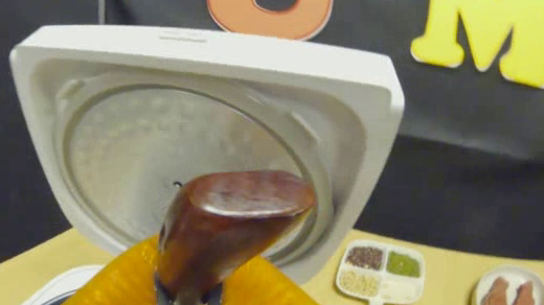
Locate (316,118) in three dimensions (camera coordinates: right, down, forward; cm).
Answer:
(2.3, -1.9, 17.0)

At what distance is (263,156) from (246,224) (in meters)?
0.119

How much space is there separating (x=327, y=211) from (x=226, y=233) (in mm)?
141

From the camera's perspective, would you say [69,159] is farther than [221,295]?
Yes

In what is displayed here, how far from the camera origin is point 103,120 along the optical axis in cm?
18.1

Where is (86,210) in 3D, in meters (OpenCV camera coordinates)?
(-0.139, 0.057, 0.231)

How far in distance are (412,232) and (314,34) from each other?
560 mm

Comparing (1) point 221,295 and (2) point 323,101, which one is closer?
(1) point 221,295

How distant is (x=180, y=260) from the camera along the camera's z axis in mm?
86

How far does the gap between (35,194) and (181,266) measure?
2.951 feet

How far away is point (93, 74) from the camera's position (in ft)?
0.530

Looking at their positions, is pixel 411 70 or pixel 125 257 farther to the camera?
pixel 411 70

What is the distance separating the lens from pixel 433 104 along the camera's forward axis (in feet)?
2.137

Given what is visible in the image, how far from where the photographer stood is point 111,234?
0.812 feet

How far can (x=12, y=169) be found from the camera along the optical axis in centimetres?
69.2

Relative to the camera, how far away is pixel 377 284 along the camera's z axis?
0.507 meters

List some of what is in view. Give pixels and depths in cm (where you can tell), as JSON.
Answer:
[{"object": "wooden spoon", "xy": [229, 223], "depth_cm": 7.2}, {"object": "compartment tray", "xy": [381, 273], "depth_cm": 53.3}, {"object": "small plate", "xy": [510, 299]}]

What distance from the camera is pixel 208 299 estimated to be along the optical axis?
0.100m
